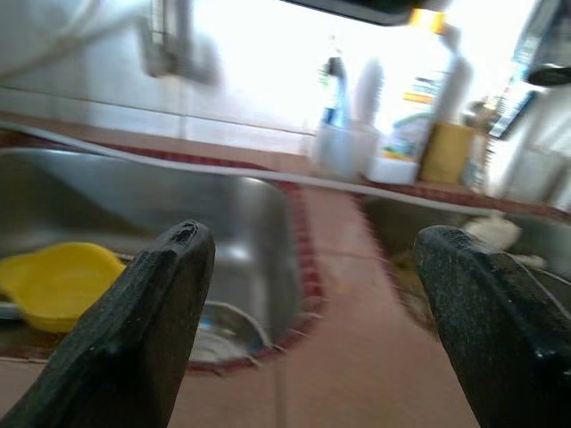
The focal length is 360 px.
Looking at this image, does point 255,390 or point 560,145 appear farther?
point 560,145

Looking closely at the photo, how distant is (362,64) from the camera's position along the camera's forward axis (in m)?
0.52

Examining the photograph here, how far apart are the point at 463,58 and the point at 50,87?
0.60m

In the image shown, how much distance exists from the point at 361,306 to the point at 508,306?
0.721 feet

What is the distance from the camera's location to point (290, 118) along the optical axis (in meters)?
0.55

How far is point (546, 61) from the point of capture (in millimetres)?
328

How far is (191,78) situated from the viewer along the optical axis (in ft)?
1.69

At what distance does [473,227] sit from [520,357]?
531 millimetres

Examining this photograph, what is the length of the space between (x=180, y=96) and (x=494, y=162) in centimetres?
47.6

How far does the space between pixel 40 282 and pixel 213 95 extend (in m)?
0.33

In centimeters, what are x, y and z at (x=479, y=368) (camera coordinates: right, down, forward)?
(4.0, 3.3, 7.3)

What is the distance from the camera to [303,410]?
19.1 cm

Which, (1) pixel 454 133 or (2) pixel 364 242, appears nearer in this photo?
(2) pixel 364 242

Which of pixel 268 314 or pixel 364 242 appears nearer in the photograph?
pixel 364 242

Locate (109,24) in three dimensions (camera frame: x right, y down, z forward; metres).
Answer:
(-0.233, -0.244, 0.475)

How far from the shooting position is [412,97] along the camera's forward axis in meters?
0.47

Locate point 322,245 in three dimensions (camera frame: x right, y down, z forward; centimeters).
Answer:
(3.7, 3.7, 34.8)

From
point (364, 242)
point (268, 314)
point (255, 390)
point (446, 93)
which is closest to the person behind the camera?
point (255, 390)

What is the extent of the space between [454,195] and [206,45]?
1.385 ft

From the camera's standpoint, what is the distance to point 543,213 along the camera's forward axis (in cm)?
55.3

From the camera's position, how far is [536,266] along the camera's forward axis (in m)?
0.56

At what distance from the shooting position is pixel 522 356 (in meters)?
0.06

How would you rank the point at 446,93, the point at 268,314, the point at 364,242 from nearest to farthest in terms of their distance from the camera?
1. the point at 364,242
2. the point at 268,314
3. the point at 446,93
